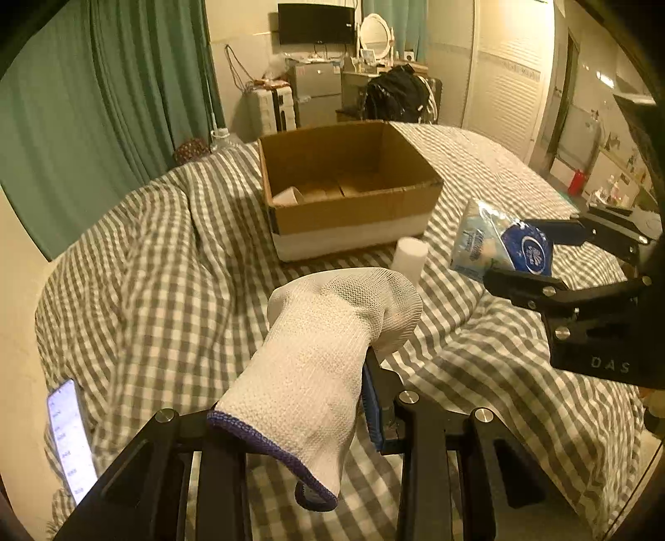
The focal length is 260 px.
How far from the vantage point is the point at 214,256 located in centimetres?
30.7

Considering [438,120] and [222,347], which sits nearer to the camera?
[222,347]

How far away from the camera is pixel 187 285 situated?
0.25 meters

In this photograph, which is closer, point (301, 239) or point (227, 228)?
point (301, 239)

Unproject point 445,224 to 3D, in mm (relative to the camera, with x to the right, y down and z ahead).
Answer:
(200, -98, 376)

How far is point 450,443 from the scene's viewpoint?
0.199 feet

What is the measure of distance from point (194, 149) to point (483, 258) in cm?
228.9

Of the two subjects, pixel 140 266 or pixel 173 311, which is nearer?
pixel 173 311

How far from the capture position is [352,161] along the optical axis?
0.42m

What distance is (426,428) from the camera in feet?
0.20

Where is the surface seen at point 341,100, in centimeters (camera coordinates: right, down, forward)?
(17.0, -164.8, 185.0)

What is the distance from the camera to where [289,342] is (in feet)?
0.27

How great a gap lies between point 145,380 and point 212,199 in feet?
1.01

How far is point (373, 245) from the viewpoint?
336 millimetres

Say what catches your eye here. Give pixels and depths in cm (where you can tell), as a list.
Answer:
- white knitted glove (316, 354): 8.0 cm
- open cardboard box (353, 208): 27.1 cm
- white cylinder (410, 258): 23.2 cm
- lit phone (71, 437)

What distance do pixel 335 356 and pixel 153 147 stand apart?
2415mm

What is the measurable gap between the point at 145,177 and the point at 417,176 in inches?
90.92

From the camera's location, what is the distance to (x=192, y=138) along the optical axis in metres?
1.81
